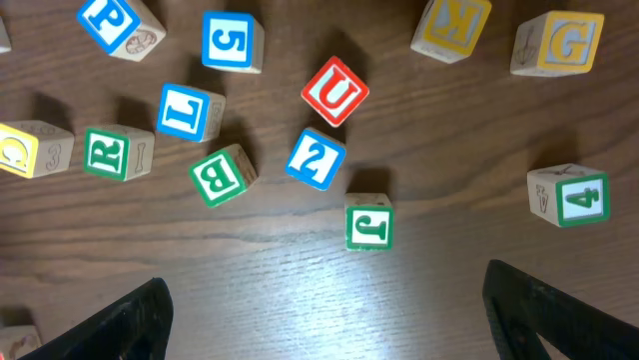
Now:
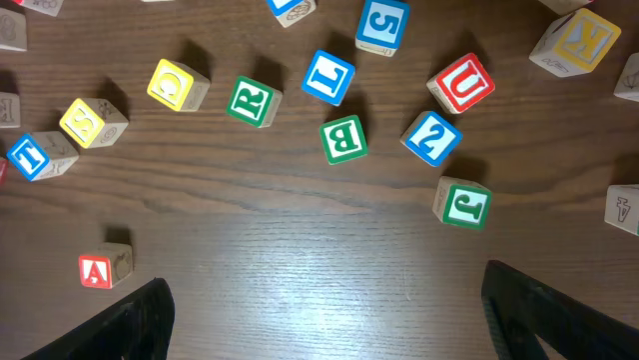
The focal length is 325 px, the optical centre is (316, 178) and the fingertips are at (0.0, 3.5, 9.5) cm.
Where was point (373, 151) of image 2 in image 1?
[265, 180]
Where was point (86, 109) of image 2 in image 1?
out of view
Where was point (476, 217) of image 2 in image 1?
[383, 237]
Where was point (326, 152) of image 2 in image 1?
[203, 195]
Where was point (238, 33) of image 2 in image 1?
[89, 76]
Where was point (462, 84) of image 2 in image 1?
[332, 93]
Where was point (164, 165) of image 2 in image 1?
[49, 233]
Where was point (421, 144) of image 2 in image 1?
[303, 168]
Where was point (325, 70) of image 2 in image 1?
[179, 105]
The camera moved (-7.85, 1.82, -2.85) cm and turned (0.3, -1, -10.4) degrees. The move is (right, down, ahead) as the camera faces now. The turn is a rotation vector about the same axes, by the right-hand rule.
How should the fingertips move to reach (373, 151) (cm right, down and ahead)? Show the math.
Match in image 1: (265, 180)
Lens distortion: small
Without the rotation = (265, 180) rotated by (-0.3, 1, 10.4) degrees = (271, 173)
Disparity in x = 271 - 373 = -102 px
Pixels from centre = 271 - 316 = -45 px
Depth = (focal length * move right - pixels from centre * move ahead) / disparity = (325 * (-7.85) - (-45) * (-2.85)) / (-102) = (-2551.25 - 128.25) / (-102) = -2679.5 / (-102) = 26.3 cm
Right of the camera = (x - centre x) * depth / focal length = (373 - 316) * 26.3 / 325 = 4.6 cm
Down from the camera = (y - centre y) * depth / focal length = (151 - 178) * 26.3 / 325 = -2.2 cm
From the fingertips = (right, down, depth) - fingertips = (4.6, -2.2, 26.3) - (0.0, 3.5, 9.5) = (4.6, -5.7, 16.8) cm
Between the fingers? no
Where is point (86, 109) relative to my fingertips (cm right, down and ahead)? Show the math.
Match in image 1: out of view, so can't triangulate
Depth ≈ 25.4 cm
Right of the camera ≈ -18.2 cm
Down from the camera ≈ -5.5 cm
From the fingertips = (right, down, depth) - fingertips = (-18.2, -5.5, 25.4) - (0.0, 3.5, 9.5) = (-18.2, -9.0, 15.9) cm
Between the fingers? no
